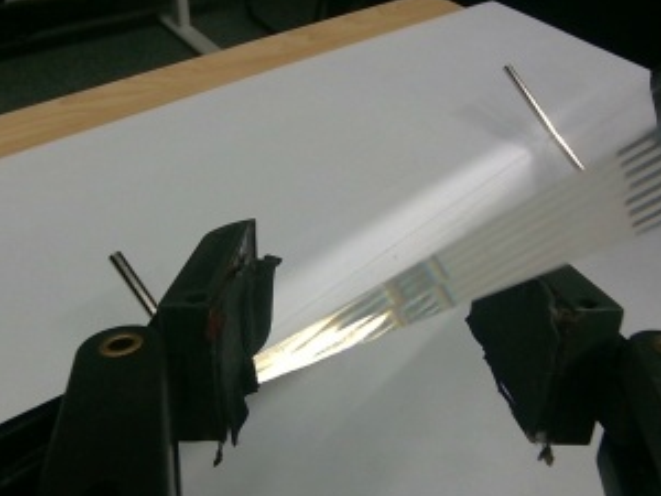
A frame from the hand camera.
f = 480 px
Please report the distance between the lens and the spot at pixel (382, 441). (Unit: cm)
20.1 cm

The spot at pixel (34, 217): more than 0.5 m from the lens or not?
no

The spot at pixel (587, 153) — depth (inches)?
14.6 in

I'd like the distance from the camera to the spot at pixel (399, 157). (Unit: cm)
34.0 cm

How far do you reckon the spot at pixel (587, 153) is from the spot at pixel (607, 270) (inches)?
5.0 in

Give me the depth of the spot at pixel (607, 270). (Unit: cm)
28.6 cm

